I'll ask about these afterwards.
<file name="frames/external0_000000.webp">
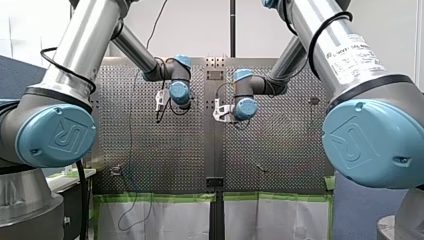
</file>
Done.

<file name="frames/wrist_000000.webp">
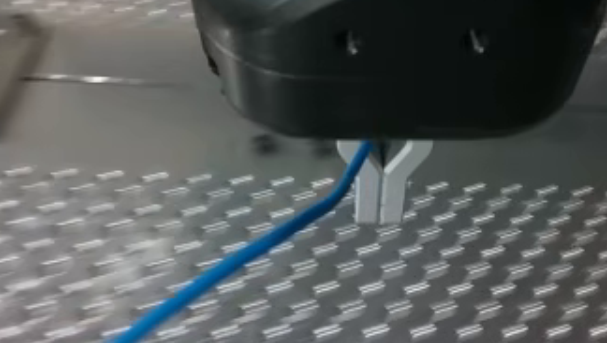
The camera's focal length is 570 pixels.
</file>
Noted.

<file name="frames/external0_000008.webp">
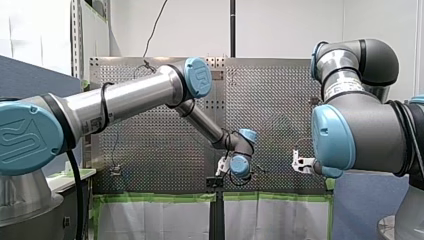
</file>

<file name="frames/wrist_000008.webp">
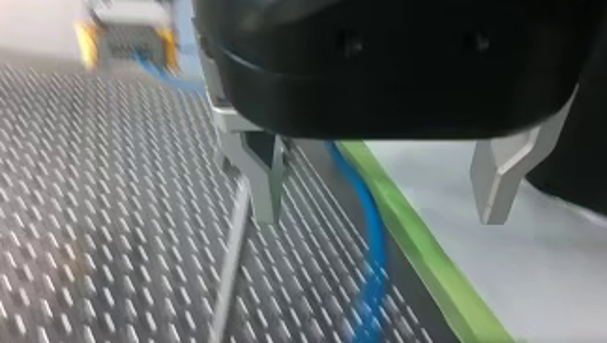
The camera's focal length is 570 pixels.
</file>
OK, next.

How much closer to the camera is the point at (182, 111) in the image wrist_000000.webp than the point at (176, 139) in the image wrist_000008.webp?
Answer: 21.3 cm
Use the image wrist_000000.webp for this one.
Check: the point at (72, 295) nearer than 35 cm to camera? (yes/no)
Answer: yes
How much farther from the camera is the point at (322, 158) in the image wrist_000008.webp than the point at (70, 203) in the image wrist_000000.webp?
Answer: 30.3 cm
